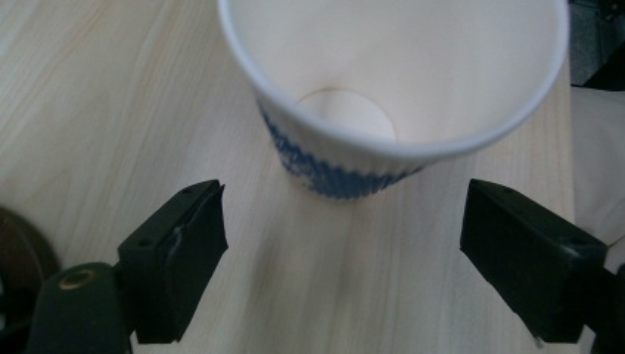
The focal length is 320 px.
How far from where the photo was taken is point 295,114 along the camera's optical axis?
2.57 inches

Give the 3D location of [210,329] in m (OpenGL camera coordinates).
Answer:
(-0.042, -0.062, -0.129)

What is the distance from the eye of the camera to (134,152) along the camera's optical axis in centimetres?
14.8

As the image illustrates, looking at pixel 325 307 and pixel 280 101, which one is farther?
pixel 325 307

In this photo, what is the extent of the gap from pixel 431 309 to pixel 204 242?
105mm

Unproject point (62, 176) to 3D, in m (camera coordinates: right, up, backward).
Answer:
(-0.112, 0.000, -0.142)

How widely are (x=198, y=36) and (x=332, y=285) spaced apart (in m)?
0.144

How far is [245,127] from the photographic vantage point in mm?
157

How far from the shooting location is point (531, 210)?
0.245 feet

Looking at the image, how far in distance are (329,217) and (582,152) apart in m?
0.224

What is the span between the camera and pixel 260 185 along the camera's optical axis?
0.148 meters

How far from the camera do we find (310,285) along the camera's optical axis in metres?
0.137

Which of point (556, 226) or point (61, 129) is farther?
point (61, 129)

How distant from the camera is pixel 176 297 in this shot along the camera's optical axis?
6.9 centimetres

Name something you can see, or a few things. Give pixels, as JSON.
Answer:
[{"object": "cup", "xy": [398, 89]}]

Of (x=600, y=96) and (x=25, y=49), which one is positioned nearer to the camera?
(x=25, y=49)

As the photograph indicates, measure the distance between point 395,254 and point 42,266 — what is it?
0.143 m

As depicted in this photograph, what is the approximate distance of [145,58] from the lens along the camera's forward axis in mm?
164
